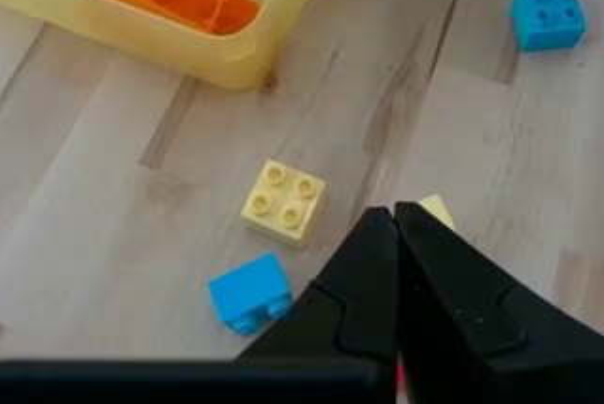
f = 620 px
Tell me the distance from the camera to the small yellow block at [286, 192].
29.7 cm.
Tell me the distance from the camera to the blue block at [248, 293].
26.4 cm.
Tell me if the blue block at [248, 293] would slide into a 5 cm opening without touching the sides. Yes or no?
Yes.
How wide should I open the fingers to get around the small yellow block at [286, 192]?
3.3 cm.
